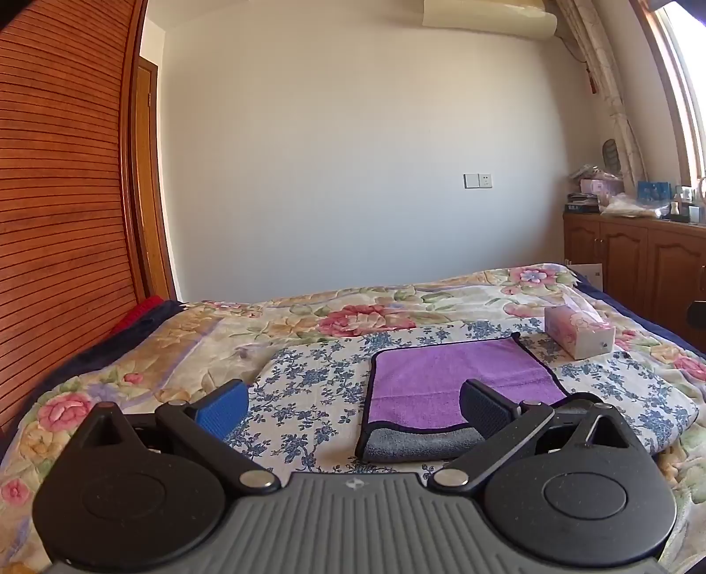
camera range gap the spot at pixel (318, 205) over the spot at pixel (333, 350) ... 43.3in
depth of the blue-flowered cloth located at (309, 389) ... 19.9in
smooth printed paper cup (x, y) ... Not in the image
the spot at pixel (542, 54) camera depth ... 55.2in
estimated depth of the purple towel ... 18.0in
